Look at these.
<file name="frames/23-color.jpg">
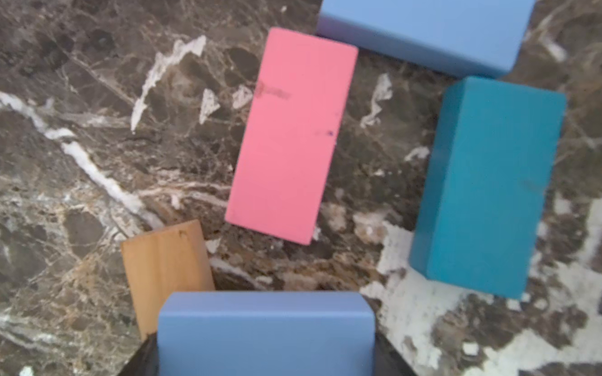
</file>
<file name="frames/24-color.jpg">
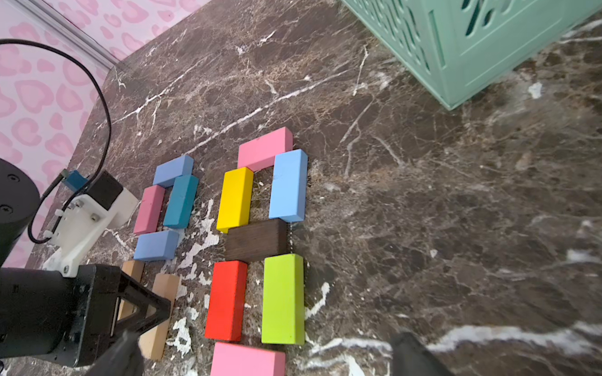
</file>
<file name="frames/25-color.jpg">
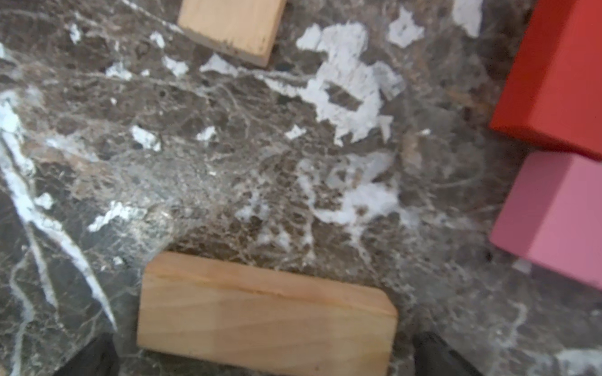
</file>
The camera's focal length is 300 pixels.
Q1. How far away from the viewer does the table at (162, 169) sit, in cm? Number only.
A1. 9.4

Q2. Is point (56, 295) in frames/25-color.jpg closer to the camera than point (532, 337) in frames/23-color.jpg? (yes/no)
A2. Yes.

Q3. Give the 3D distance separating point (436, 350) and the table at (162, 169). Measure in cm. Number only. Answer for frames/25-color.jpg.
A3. 9.5

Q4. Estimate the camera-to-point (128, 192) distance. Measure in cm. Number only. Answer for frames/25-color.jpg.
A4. 9.4

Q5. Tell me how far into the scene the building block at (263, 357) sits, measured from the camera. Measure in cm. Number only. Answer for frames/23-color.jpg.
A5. 8.5

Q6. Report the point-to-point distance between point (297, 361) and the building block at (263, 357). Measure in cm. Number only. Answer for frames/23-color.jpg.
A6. 0.9

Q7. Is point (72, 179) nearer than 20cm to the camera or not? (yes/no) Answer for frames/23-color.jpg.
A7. Yes.

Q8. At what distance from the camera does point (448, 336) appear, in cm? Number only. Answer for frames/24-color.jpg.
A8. 19.2

